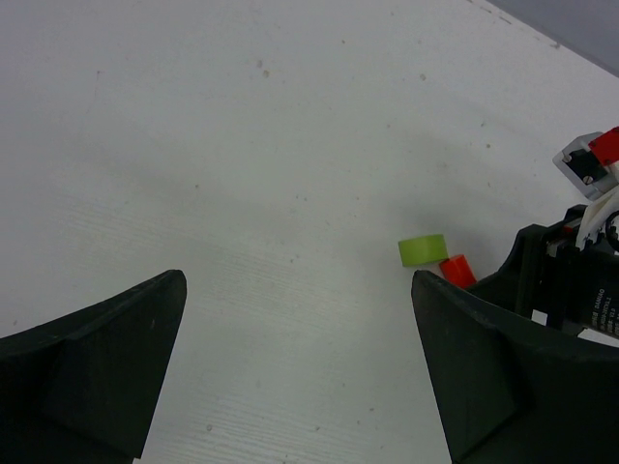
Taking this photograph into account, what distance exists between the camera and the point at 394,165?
381mm

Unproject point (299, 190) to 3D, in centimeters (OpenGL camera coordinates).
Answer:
(-1.5, 4.0, -34.2)

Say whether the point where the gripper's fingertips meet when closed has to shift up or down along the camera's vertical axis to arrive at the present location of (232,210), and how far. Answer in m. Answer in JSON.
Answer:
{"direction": "up", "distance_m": 0.045}

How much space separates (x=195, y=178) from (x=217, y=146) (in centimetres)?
3.5

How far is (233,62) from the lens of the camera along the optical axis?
350mm

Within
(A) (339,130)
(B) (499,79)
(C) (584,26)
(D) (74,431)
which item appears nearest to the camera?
(D) (74,431)

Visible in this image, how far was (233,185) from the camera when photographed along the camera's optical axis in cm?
32.4

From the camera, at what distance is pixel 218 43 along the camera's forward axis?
0.35 meters

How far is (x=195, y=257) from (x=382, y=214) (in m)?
0.18

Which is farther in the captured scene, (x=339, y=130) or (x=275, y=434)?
(x=339, y=130)

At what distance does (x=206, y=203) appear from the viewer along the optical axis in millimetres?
314

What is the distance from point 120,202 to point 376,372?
255 mm

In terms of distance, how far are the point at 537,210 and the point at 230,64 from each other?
14.49 inches

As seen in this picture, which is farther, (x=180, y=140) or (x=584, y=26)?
(x=584, y=26)

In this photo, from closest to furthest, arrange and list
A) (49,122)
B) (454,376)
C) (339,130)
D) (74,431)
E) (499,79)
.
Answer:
(74,431), (454,376), (49,122), (339,130), (499,79)

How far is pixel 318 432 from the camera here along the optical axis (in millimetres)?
303

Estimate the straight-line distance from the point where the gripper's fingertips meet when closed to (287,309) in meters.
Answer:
0.17

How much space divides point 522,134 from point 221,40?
0.36 metres

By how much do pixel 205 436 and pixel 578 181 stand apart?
0.33 m

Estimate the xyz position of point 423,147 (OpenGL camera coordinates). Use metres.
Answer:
(0.114, 0.093, -0.398)

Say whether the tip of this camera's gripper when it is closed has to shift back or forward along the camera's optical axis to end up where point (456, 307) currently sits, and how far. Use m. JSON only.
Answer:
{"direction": "back", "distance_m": 0.044}

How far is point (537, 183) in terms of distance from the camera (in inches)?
17.32

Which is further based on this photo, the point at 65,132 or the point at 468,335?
the point at 65,132

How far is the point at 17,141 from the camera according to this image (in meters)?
0.28

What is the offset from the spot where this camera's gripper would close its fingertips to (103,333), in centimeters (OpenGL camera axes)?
(-4.4, 0.0, 5.6)

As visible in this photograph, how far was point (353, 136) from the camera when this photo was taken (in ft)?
1.23

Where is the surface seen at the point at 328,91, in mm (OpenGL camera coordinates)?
(13, 144, -376)
